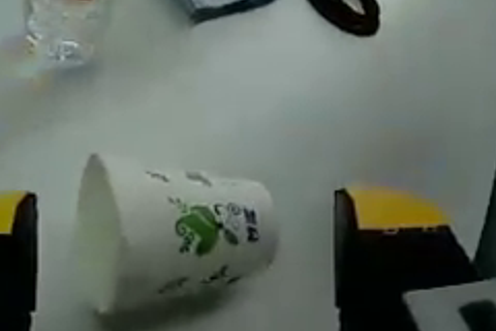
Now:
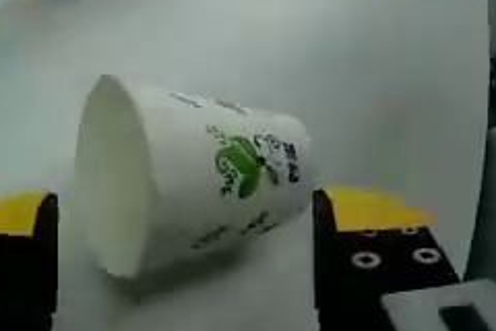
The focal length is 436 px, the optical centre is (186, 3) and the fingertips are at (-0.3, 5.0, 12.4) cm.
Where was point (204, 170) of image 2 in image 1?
[165, 232]
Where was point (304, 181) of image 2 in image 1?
[265, 240]
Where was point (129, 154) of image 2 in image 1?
[107, 217]
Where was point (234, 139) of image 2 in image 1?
[195, 208]
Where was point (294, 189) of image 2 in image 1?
[254, 246]
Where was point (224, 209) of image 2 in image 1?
[184, 264]
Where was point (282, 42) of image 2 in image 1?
[279, 106]
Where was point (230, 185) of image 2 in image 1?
[188, 245]
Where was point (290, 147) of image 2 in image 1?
[250, 213]
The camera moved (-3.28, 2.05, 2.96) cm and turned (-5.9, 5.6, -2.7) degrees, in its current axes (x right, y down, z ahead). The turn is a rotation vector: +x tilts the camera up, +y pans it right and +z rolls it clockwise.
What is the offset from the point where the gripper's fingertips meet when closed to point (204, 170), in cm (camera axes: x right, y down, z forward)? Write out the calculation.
In image 1: (165, 232)
Lens distortion: noticeable, but triangulation still works here
Corrected for the turn = (165, 232) rotated by (5.9, -5.6, 2.7) degrees = (115, 177)
Shift in x = 115 - 204 = -89 px
Pixels from centre = 115 - 186 = -71 px
Depth = (focal length * move right - pixels from centre * move ahead) / shift = (436 * (-3.28) - (-71) * 2.96) / (-89) = (-1430.08 - (-210.16)) / (-89) = -1219.92 / (-89) = 13.7 cm
Right of the camera ~ 0.6 cm
Down from the camera ~ 5.5 cm
Offset = (right, down, depth) - fingertips = (0.6, 5.5, 13.7) - (-0.3, 5.0, 12.4) = (0.9, 0.5, 1.3) cm
Would closing now pinch that exact spot? maybe
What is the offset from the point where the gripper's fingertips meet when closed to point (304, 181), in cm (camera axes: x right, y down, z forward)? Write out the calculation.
In image 1: (265, 240)
Lens distortion: noticeable, but triangulation still works here
Corrected for the turn = (265, 240) rotated by (5.9, -5.6, 2.7) degrees = (209, 185)
Shift in x = 209 - 304 = -95 px
Pixels from centre = 209 - 186 = 23 px
Depth = (focal length * move right - pixels from centre * move ahead) / shift = (436 * (-3.28) - 23 * 2.96) / (-95) = (-1430.08 - 68.08) / (-95) = -1498.16 / (-95) = 15.8 cm
Right of the camera ~ 4.7 cm
Down from the camera ~ 7.0 cm
Offset = (right, down, depth) - fingertips = (4.7, 7.0, 15.8) - (-0.3, 5.0, 12.4) = (5.0, 2.0, 3.4) cm
Would closing now pinch that exact spot? no
